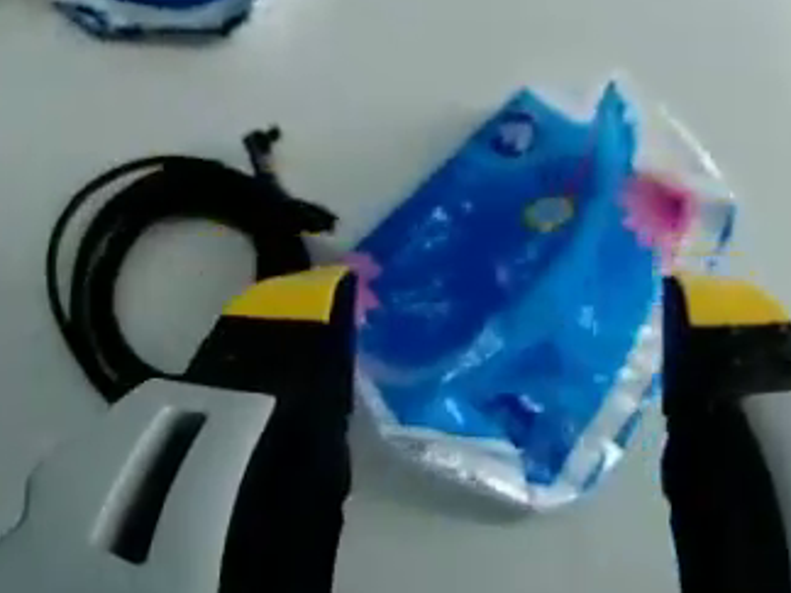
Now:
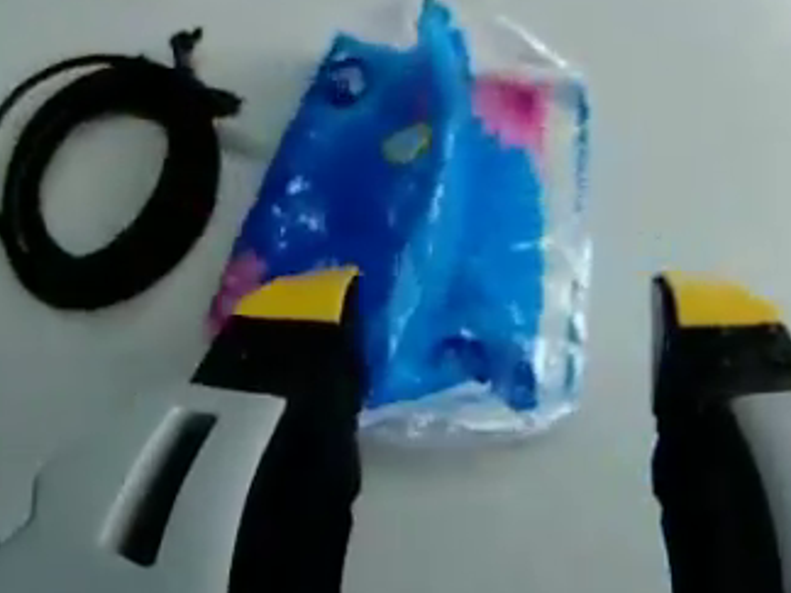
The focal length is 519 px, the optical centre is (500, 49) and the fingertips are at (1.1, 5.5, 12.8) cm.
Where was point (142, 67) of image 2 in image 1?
[217, 171]
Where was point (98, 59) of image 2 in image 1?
[167, 160]
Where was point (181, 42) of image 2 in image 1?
[257, 142]
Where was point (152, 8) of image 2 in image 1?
[216, 93]
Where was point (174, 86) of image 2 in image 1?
[256, 196]
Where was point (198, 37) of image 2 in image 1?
[275, 137]
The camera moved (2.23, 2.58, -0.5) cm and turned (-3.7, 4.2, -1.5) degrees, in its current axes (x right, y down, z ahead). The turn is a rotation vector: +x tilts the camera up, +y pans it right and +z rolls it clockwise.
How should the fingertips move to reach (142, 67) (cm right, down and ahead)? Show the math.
Same point in image 1: (217, 171)
Lens distortion: too large to triangulate
Depth by eye ≈ 18.0 cm
Right of the camera ≈ -15.0 cm
Down from the camera ≈ 0.7 cm
Offset = (right, down, depth) - fingertips = (-15.0, 0.7, 18.0) - (1.1, 5.5, 12.8) = (-16.1, -4.8, 5.2) cm
Is that point where the fingertips would close? no
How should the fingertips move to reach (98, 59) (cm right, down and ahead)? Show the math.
Same point in image 1: (167, 160)
Lens distortion: too large to triangulate
Depth by eye ≈ 17.5 cm
Right of the camera ≈ -17.4 cm
Down from the camera ≈ 0.4 cm
Offset = (right, down, depth) - fingertips = (-17.4, 0.4, 17.5) - (1.1, 5.5, 12.8) = (-18.5, -5.1, 4.7) cm
Is that point where the fingertips would close? no
